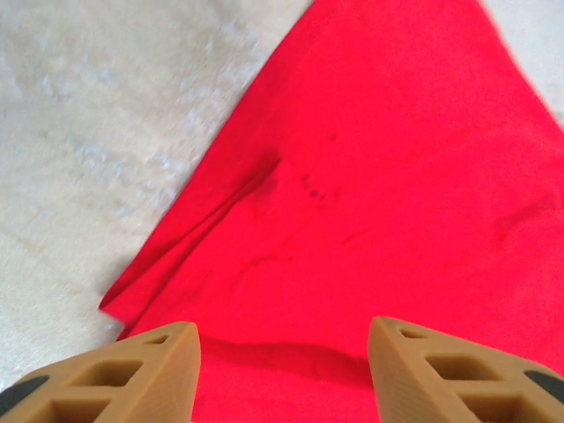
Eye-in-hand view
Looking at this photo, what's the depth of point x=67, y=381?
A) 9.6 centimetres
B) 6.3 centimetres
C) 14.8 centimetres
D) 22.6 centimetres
B

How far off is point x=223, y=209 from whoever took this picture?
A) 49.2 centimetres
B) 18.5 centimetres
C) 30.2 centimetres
B

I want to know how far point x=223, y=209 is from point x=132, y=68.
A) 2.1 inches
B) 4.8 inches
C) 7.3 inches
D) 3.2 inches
D

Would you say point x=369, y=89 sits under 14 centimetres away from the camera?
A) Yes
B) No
B

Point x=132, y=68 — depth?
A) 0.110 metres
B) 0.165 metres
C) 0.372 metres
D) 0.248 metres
B

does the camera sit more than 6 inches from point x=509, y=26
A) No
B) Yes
B

